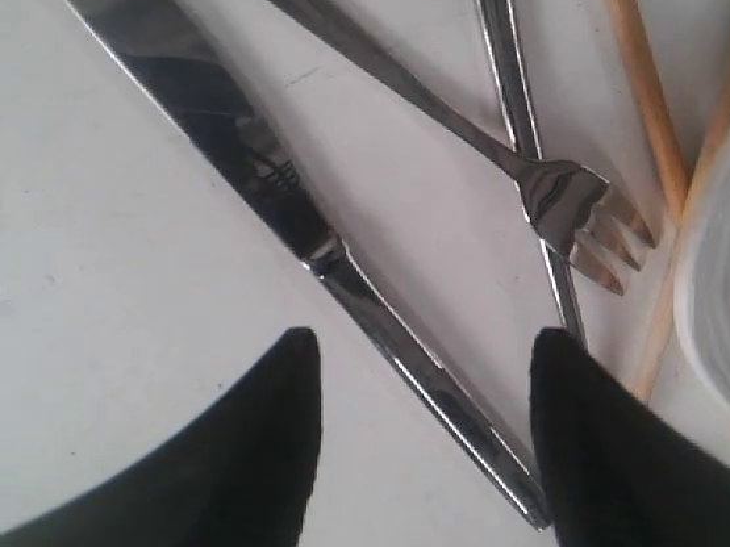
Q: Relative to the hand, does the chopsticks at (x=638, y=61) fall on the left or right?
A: Confirmed: right.
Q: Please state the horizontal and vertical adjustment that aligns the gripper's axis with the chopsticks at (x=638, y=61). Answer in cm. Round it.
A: It's 6 centimetres right and 5 centimetres up.
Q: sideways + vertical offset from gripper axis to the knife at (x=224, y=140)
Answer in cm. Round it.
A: Go 5 centimetres left and 3 centimetres up.
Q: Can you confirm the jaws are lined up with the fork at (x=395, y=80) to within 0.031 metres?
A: no
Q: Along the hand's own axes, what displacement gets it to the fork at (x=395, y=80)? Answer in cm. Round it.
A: Move the gripper 1 centimetre left, 4 centimetres up and 6 centimetres forward.
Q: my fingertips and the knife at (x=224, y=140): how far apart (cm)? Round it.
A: It's 7 centimetres.
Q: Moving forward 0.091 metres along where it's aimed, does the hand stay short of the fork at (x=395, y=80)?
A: no
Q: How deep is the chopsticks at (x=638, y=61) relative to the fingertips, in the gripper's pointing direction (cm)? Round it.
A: Roughly 7 centimetres ahead of the tips.
